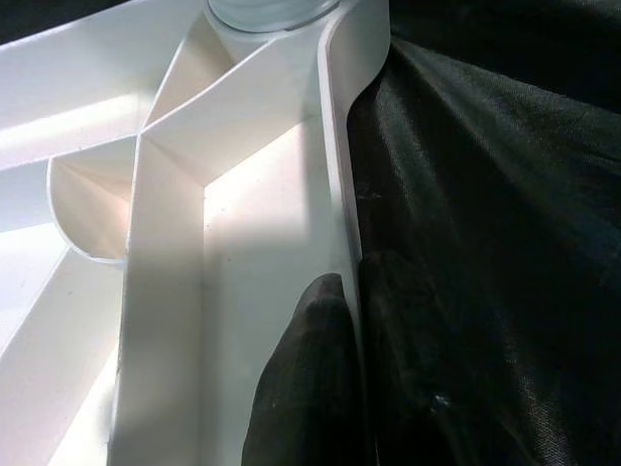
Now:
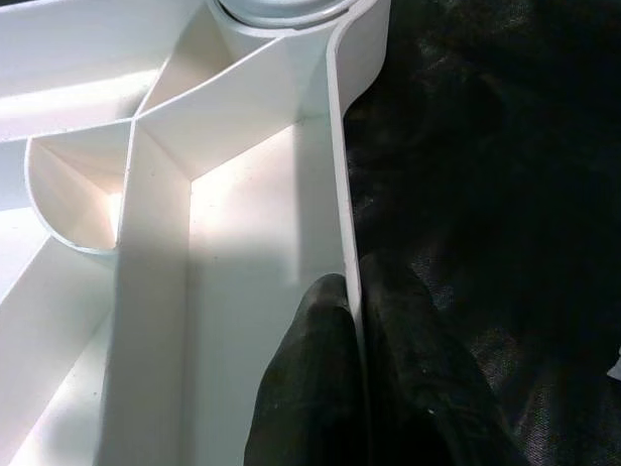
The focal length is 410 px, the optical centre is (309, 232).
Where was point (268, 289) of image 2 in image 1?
[279, 292]
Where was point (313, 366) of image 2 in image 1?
on the gripper
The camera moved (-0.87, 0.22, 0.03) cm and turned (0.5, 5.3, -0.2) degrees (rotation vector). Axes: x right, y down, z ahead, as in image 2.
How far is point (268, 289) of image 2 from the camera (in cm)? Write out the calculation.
Same point in image 1: (279, 292)
Lens distortion: small
With the camera's turn undone = (279, 292) rotated by (-0.5, -5.3, 0.2) degrees = (240, 296)
Parallax in x = 240 - 268 = -28 px
Pixels from centre = 240 - 309 = -69 px
Depth = (focal length * move right - pixels from centre * move ahead) / parallax = (410 * (-0.87) - (-69) * 0.03) / (-28) = (-356.7 - (-2.07)) / (-28) = -354.63 / (-28) = 12.7 cm
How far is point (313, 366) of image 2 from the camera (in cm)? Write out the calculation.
Same point in image 1: it moves with the camera, so can't triangulate
Depth ≈ 6.1 cm
